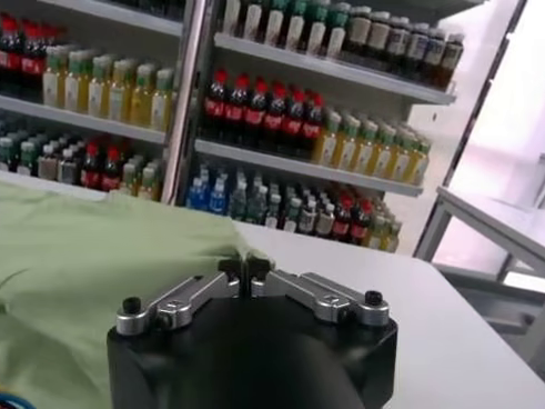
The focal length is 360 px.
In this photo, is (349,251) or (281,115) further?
(281,115)

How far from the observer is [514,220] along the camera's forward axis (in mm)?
994

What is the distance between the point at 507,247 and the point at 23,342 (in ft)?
3.354

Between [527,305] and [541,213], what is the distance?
1.419 m

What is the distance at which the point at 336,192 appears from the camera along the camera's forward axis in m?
1.543

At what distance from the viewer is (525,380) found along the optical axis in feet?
1.173

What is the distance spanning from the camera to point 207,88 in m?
1.219

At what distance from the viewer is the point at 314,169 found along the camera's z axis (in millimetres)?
1321

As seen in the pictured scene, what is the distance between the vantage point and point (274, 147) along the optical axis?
4.410 feet

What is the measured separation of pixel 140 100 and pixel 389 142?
900mm

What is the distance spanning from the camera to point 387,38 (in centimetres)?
127.7

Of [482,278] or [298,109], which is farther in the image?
[482,278]

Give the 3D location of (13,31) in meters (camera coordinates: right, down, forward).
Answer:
(-0.837, -0.558, 1.125)

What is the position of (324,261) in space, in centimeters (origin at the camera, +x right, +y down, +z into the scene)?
(6.8, 7.6, 48.5)

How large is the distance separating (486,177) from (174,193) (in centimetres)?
173.5

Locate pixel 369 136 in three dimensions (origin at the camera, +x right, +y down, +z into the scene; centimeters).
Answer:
(34.7, -24.6, 133.4)

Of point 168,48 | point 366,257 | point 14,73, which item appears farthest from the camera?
point 168,48

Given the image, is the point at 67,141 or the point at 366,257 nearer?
the point at 366,257

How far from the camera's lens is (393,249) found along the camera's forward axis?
1455 mm

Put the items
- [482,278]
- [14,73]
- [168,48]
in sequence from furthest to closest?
[482,278], [168,48], [14,73]

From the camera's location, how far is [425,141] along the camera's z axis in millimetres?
1367

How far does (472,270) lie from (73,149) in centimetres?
228.5

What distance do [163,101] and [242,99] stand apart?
27.3 cm
